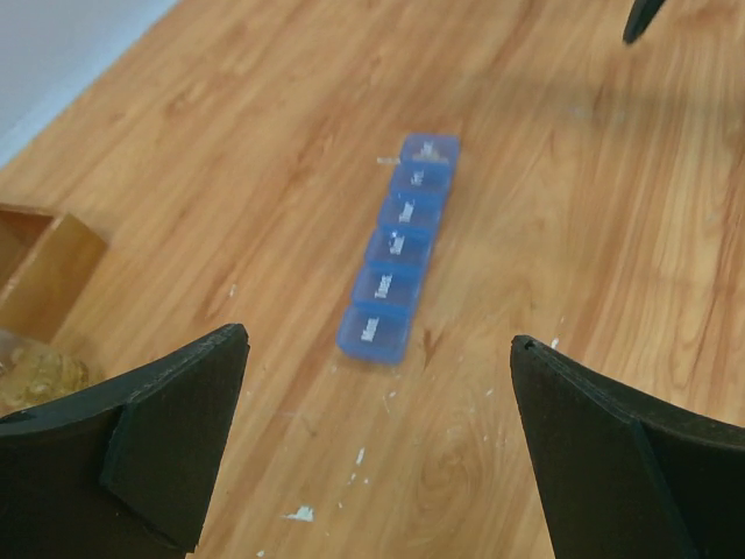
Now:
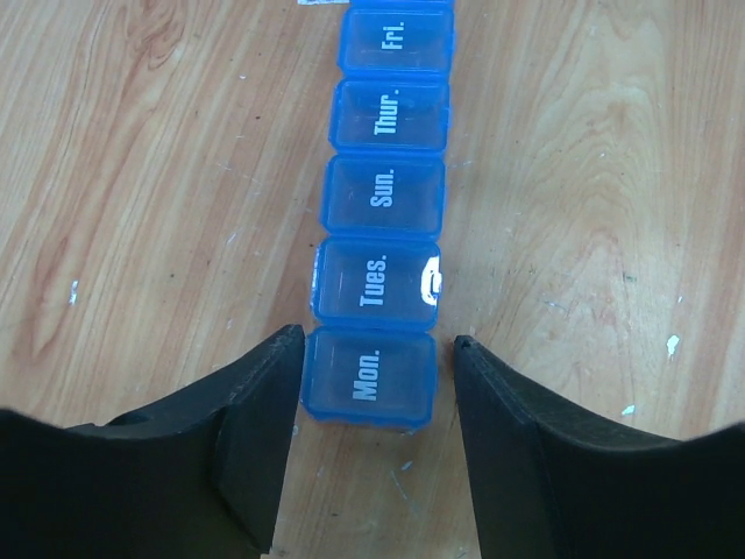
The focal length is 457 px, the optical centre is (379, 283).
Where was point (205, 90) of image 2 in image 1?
[321, 199]
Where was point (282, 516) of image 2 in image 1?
[318, 414]
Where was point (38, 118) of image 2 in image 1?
[234, 206]
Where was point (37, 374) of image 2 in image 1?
[204, 329]
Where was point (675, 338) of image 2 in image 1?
[556, 340]
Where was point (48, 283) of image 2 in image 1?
[220, 285]
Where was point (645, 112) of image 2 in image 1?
[555, 223]
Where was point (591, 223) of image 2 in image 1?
[516, 276]
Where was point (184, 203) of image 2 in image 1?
[299, 251]
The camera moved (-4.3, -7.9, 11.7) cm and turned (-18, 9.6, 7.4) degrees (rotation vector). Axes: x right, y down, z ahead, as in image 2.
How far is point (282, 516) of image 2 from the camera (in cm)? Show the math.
In image 1: (318, 414)
Lens distortion: small
Corrected for the turn = (318, 414) rotated by (18, -9.6, -7.4) degrees = (250, 281)
Parallax in y = 281 - 516 = -235 px
Pixels from centre = 281 - 283 = -2 px
Depth = (focal length * move down - pixels from centre * move ahead) / parallax = (457 * (-7.9) - (-2) * 11.7) / (-235) = (-3610.3 - (-23.4)) / (-235) = -3586.9 / (-235) = 15.3 cm
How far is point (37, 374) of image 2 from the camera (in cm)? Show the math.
In image 1: (204, 329)
Lens distortion: small
Corrected for the turn = (204, 329) rotated by (18, -9.6, -7.4) degrees = (105, 212)
Parallax in y = 212 - 374 = -162 px
Pixels from centre = 212 - 283 = -71 px
Depth = (focal length * move down - pixels from centre * move ahead) / parallax = (457 * (-7.9) - (-71) * 11.7) / (-162) = (-3610.3 - (-830.7)) / (-162) = -2779.6 / (-162) = 17.2 cm
